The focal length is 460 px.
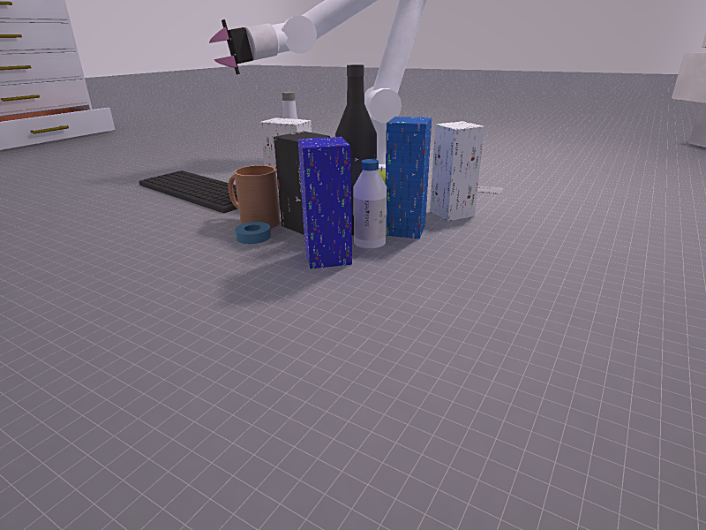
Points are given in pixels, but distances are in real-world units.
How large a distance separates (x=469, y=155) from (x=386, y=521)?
28.19 inches

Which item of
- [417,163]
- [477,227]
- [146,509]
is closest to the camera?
[146,509]

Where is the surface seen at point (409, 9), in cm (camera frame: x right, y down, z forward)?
(13.3, -60.7, 109.7)

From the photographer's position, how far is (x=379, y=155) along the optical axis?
1236 millimetres

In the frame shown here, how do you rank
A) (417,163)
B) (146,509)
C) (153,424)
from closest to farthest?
(146,509) < (153,424) < (417,163)

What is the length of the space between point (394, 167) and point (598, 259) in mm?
385

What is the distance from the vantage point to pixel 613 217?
37.85 inches

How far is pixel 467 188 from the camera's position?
37.01 inches

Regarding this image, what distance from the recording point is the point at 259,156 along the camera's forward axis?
149.7 centimetres

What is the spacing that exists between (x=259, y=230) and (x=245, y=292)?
0.207 meters

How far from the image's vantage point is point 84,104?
1936mm

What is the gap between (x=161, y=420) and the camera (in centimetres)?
46.7

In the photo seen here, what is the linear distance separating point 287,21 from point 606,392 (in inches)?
41.01

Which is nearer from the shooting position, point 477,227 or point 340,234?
point 340,234

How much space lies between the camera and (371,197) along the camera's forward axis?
796 mm

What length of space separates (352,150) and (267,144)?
0.266 metres

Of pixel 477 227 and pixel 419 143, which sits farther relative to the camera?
pixel 477 227

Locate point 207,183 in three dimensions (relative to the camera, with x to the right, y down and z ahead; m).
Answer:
(-0.368, -0.207, 1.170)

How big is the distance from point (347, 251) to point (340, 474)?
41.6 centimetres

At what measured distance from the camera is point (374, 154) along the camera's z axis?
2.771ft

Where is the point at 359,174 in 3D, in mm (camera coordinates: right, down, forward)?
(12, -165, 841)

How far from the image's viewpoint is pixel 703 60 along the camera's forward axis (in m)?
1.339
